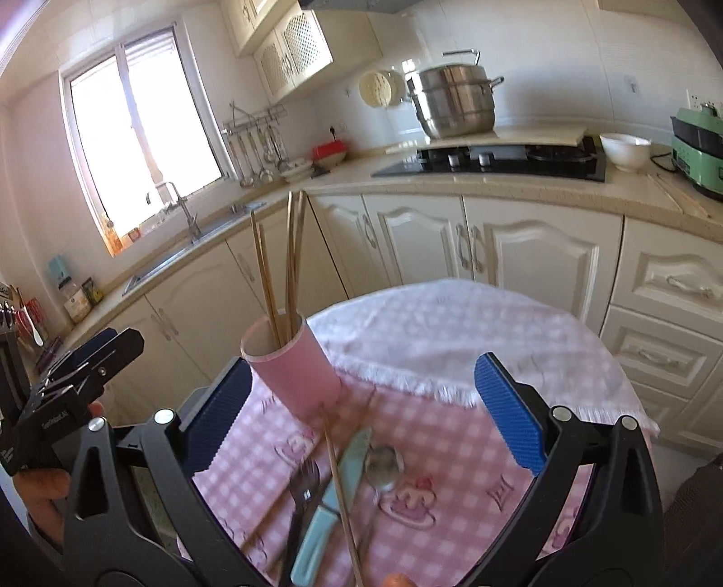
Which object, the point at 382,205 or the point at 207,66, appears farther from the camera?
the point at 207,66

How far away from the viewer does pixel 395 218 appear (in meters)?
0.897

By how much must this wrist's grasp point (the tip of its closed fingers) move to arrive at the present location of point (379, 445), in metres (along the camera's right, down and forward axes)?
(0.015, 0.135, 0.120)

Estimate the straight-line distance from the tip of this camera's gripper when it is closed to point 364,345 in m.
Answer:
0.256

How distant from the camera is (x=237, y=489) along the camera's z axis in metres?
0.227

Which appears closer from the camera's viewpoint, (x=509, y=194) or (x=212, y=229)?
(x=509, y=194)

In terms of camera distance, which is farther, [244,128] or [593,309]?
[244,128]

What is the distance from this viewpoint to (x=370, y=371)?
1.109 ft

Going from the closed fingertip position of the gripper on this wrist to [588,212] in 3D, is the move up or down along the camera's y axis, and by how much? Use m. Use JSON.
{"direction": "up", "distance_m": 0.167}

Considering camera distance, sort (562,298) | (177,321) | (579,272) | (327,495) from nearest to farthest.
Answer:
1. (327,495)
2. (579,272)
3. (562,298)
4. (177,321)

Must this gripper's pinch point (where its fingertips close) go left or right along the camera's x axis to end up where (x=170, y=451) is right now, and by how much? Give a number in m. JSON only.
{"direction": "left", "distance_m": 0.049}

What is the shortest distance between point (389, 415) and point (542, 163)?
0.708 metres

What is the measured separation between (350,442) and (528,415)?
0.243 m

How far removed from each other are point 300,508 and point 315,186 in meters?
1.176

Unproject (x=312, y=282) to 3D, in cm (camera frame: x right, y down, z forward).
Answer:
(-25.7, 2.1, 138.8)

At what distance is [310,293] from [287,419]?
1.105 metres

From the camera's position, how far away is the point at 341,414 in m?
0.297

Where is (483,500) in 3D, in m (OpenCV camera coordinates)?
(0.102, 0.191, 0.166)

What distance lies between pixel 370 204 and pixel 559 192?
63.5 centimetres

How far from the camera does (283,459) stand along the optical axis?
0.258m

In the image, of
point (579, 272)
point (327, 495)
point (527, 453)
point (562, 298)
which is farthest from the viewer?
point (562, 298)

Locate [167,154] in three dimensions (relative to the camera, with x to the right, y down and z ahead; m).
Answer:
(-1.212, -0.764, 1.281)

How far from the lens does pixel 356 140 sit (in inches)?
63.75

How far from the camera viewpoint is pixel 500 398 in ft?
0.273

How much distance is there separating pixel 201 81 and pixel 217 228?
1.010 meters

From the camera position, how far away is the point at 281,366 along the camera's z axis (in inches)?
10.26

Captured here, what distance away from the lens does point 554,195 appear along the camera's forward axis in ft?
1.478
